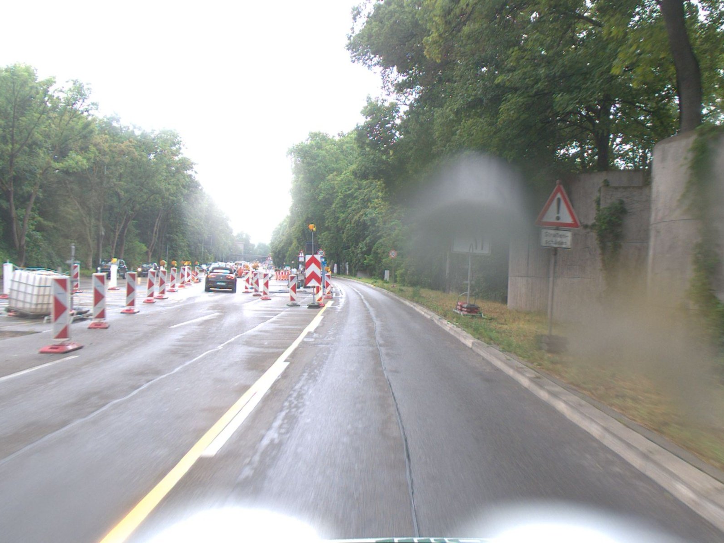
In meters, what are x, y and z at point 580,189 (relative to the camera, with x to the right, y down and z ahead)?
(6.59, -2.36, 21.75)

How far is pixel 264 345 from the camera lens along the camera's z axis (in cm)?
1476

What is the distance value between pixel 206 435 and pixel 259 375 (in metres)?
3.76

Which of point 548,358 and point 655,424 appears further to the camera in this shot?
point 548,358

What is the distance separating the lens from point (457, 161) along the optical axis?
22.7m

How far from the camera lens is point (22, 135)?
58564mm

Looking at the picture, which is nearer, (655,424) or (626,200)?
(655,424)

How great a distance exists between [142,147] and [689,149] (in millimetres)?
72522

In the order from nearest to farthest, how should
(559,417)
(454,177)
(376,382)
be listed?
(559,417), (376,382), (454,177)

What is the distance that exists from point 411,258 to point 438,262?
163 inches

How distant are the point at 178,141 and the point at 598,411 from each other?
7536 centimetres

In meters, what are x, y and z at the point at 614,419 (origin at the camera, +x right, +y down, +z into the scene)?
(2.40, 1.34, 6.86)

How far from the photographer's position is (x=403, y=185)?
48.4m

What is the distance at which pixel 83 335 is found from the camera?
15.9 m

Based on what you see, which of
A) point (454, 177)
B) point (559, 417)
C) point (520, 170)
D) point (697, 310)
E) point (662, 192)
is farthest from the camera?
point (454, 177)

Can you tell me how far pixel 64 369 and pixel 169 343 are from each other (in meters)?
3.96

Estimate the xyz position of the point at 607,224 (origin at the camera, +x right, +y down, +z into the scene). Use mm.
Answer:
(6840, -1255, 20022)

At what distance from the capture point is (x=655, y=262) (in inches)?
545

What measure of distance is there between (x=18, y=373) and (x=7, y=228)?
159 feet

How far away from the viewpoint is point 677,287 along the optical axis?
12.7 meters

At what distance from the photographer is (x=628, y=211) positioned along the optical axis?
20.1 m

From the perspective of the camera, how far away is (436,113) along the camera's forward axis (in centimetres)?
3224

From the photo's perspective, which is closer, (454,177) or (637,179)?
(637,179)
